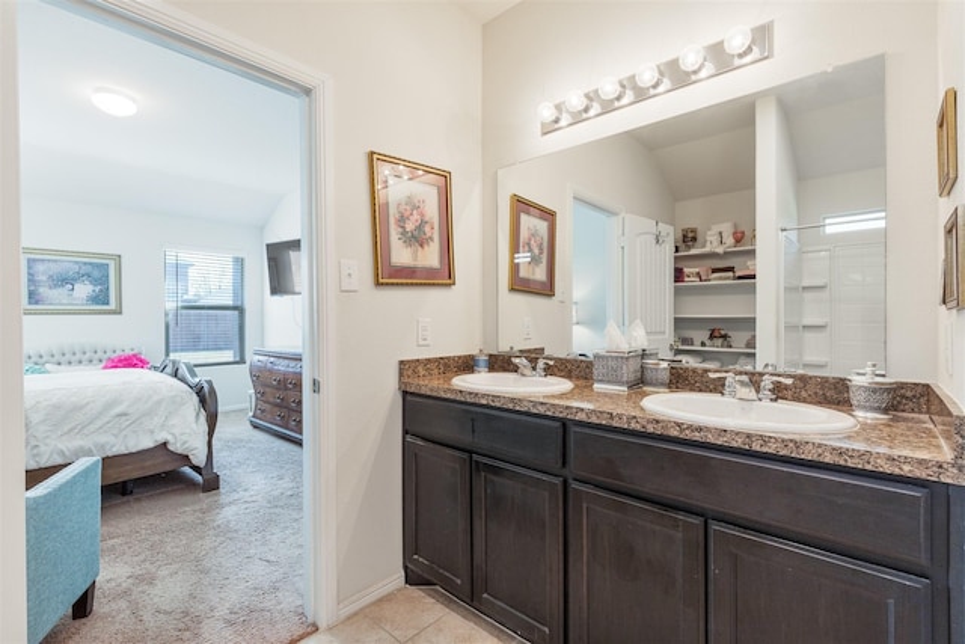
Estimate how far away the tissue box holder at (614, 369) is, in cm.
171.8
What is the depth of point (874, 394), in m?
1.234
